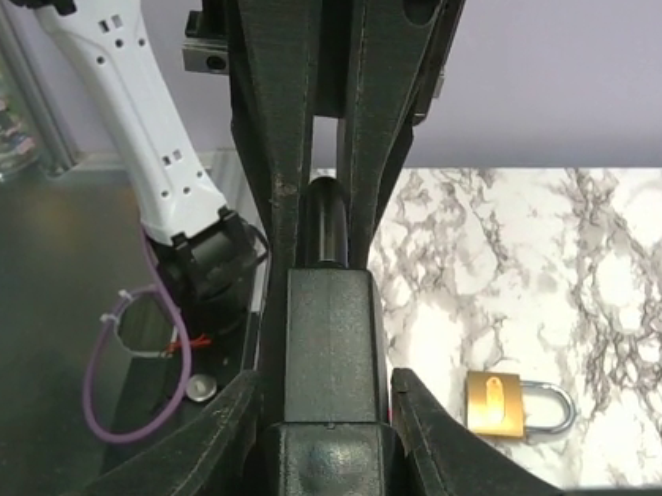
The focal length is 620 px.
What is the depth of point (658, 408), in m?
0.58
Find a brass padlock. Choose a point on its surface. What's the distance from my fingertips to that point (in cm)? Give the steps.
Where the fingertips would meet: at (328, 385), depth ≈ 14.9 cm
Brass padlock: at (495, 395), depth ≈ 57.5 cm
Forward = object depth - fingertip depth = 57.5 - 14.9 = 42.6 cm
Right of the fingertips ≈ 13.7 cm
Down from the fingertips ≈ 6.6 cm
Distance = √(forward² + right² + down²) = √(42.6² + 13.7² + 6.6²) = 45.2 cm
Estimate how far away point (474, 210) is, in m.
0.76
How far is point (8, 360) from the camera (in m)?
0.63
